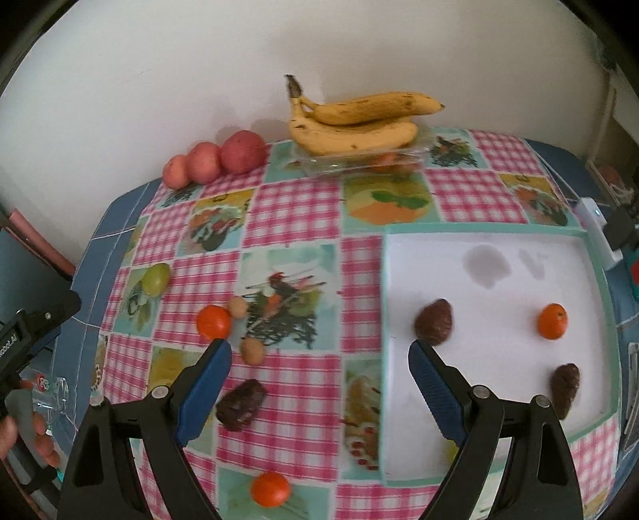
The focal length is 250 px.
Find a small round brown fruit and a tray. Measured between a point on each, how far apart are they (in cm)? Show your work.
Small round brown fruit: pixel (251, 349), depth ≈ 21.2 cm
Tray: pixel (495, 345), depth ≈ 17.7 cm
Difference across the image ≈ 22.5 cm
Depth difference = 21.2 − 17.7 = 3.5 cm
Distance = √(difference across the image² + depth difference²) = √(22.5² + 3.5²) = 22.8 cm
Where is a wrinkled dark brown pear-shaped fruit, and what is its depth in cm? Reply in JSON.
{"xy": [433, 322], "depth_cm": 17.6}
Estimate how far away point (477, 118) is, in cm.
31.3
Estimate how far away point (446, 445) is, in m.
0.15
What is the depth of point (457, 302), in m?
0.20
